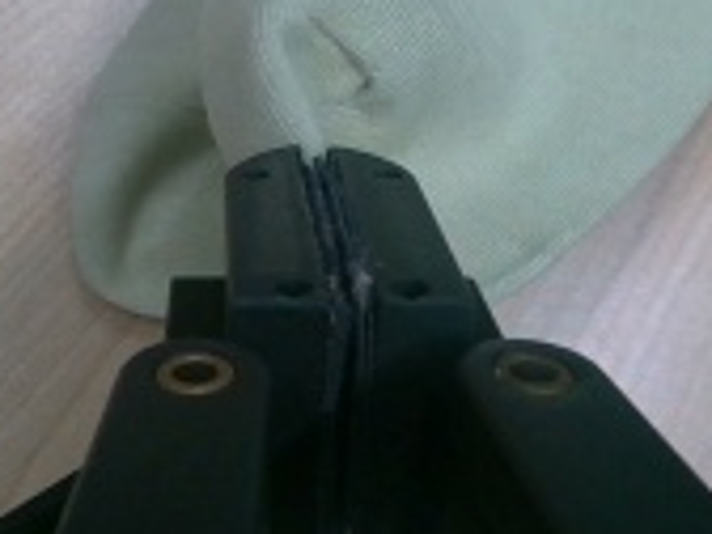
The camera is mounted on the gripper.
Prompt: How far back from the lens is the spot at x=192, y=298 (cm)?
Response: Close to 8.7 centimetres.

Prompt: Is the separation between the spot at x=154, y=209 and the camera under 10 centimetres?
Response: no

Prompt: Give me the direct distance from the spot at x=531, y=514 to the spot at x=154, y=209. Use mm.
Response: I'd say 101 millimetres.

